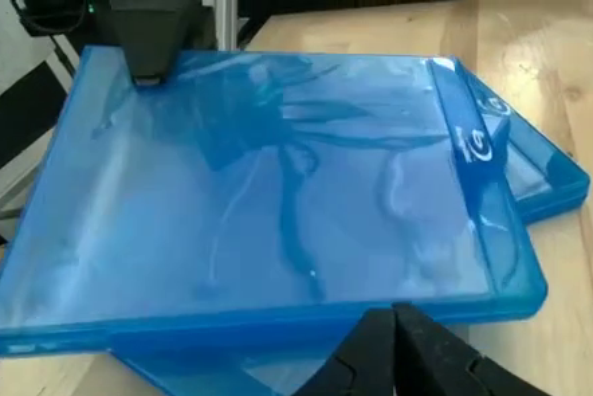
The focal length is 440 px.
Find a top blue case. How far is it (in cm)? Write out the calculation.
Pixel: (266, 202)
Edge pixels: (30, 201), (510, 192)
Size in the image = √((510 - 30)² + (201 - 192)²) = 480 px
True size ≈ 17.0 cm
Depth = focal length · true size / size in the image = 440 · 17.0 / 480 = 15.6 cm
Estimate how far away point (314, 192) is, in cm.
15.5
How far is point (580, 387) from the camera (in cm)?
13.5
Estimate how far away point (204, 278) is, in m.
0.136
